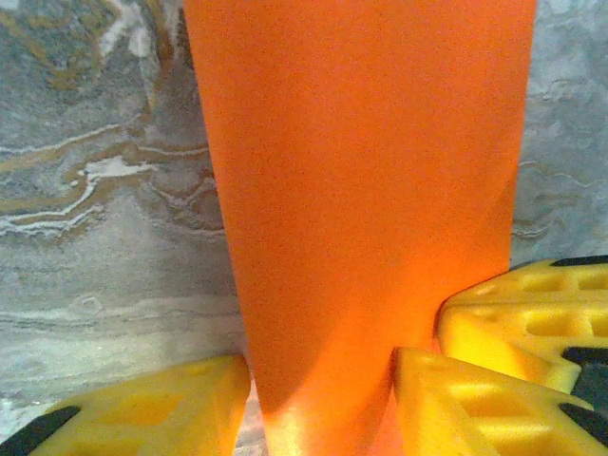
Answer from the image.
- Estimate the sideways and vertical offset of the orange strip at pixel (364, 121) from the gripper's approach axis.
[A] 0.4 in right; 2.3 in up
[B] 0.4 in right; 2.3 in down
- [A]
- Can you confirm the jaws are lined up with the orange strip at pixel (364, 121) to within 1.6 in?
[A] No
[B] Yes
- [A]
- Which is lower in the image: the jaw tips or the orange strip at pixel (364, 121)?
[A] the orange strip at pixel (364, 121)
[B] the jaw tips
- [B]
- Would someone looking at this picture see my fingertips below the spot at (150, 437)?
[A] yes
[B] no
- [B]
